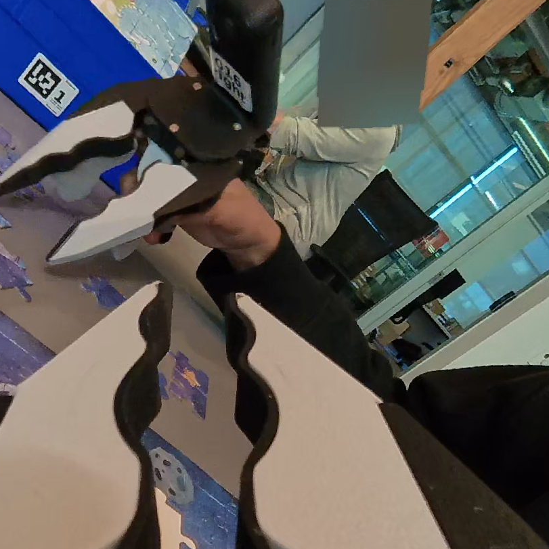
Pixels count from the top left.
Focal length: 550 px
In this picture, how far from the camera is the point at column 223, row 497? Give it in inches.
11.4 in
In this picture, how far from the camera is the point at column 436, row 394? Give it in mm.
463 mm
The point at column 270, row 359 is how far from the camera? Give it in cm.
10.6 cm
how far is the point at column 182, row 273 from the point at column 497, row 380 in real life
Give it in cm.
28.2 cm
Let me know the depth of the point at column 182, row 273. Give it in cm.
49.9 cm
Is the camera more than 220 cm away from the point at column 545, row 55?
yes
